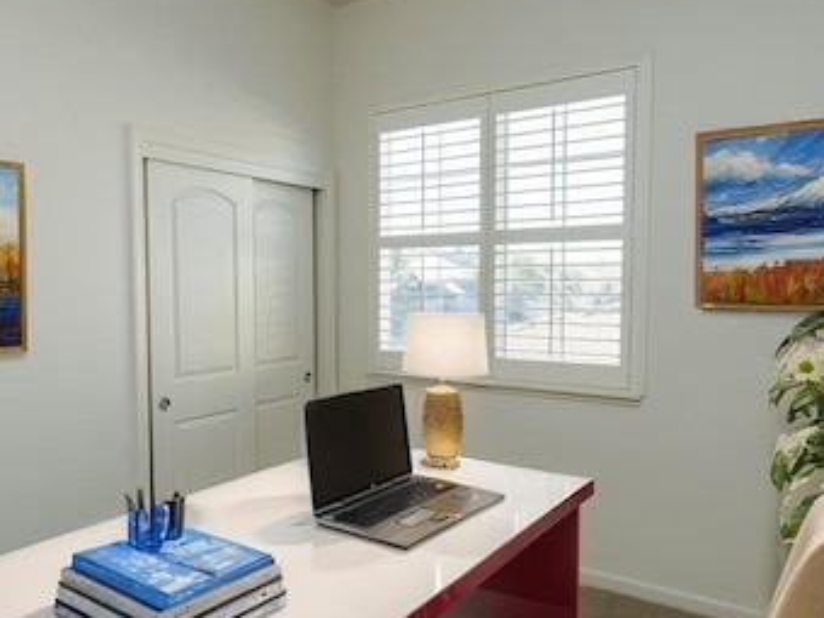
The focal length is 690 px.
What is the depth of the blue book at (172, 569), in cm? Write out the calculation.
Endpoints: (96, 582), (268, 552)
Real size ≈ 30.8 cm
Size in the image = sqrt((268 - 96)^2 + (582 - 552)^2) = 175 px
Distance = focal length * real size / size in the image = 690 * 30.8 / 175 = 121.4 cm
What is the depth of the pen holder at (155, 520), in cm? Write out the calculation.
Endpoints: (144, 491), (144, 550)
Real size ≈ 11.4 cm
Size in the image = 550 - 491 = 59 px
Distance = focal length * real size / size in the image = 690 * 11.4 / 59 = 133.3 cm
